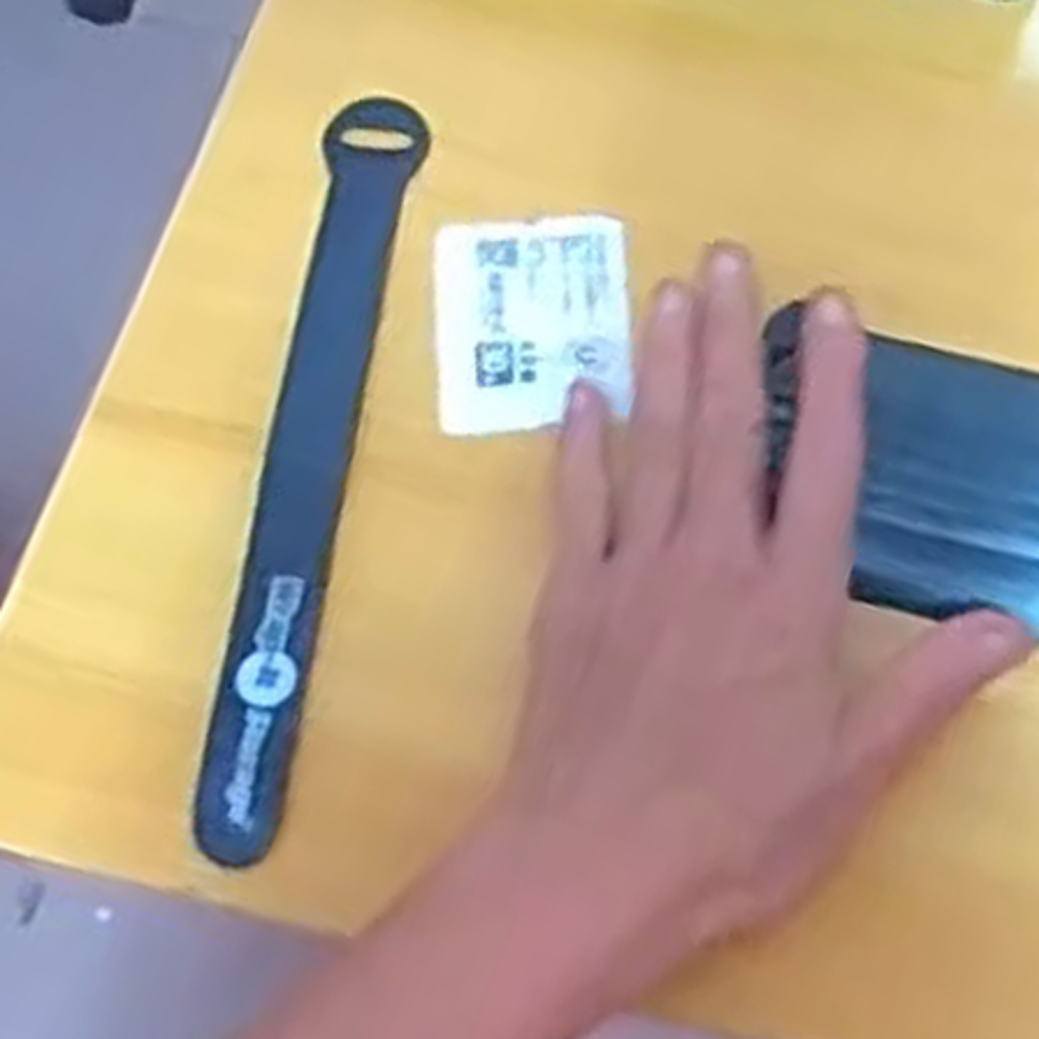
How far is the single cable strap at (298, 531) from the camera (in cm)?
45.3
